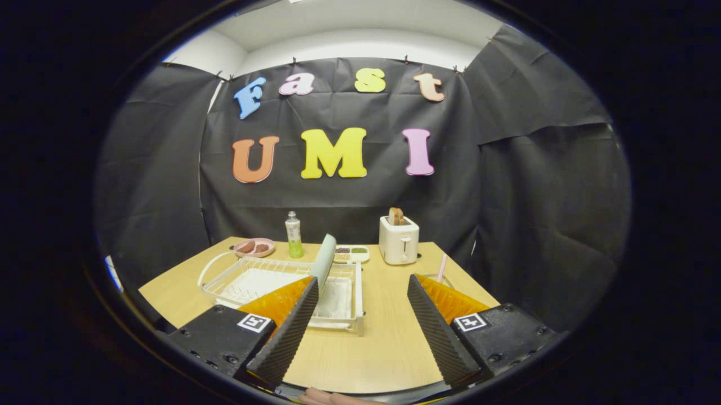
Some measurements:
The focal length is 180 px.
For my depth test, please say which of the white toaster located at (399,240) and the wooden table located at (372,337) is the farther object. white toaster
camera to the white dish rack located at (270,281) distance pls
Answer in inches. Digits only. 18.4
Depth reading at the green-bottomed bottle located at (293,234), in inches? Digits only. 27.6
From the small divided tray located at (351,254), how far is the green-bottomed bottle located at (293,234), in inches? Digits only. 10.2
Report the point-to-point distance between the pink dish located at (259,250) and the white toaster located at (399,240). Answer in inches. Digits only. 24.4
